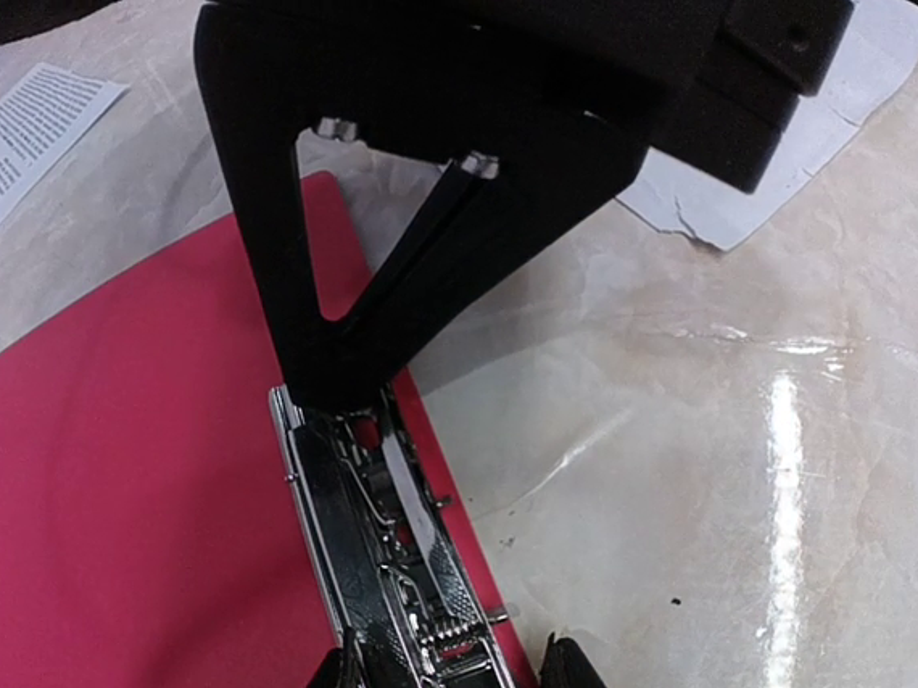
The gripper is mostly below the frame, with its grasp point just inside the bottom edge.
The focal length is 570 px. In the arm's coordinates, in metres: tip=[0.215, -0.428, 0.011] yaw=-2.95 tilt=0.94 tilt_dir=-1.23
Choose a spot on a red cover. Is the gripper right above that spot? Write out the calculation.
Red cover: pixel (126, 611)
Where the gripper would land: (455, 667)
Error right in the picture ≈ -0.078 m
Error up in the picture ≈ 0.007 m
Picture right, in the arm's axes = (cos(yaw), sin(yaw)) = (cos(-2.95), sin(-2.95)) = (-0.982, -0.190)
Picture up, in the arm's axes = (-sin(yaw), cos(yaw)) = (0.190, -0.982)
Move = error right × picture right + error up × picture up = -0.078 × (-0.982, -0.190) + 0.007 × (0.190, -0.982) = (0.078, 0.008) m
New position = tip + move = (0.215, -0.428) + (0.078, 0.008) = (0.293, -0.420) m
Distance to move = √(0.078² + 0.008²) = 0.078 m
Lined up (within 0.02 m)? 0.078 ≥ 0.02, so no
